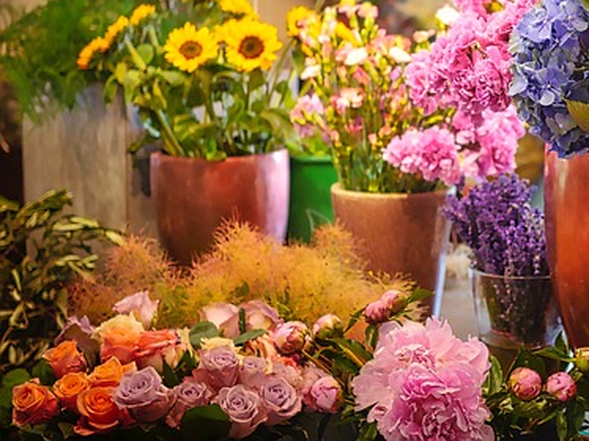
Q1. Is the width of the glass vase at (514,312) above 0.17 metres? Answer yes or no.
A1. no

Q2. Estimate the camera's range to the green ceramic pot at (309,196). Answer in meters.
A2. about 3.09 metres

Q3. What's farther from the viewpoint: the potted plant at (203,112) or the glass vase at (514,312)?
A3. the potted plant

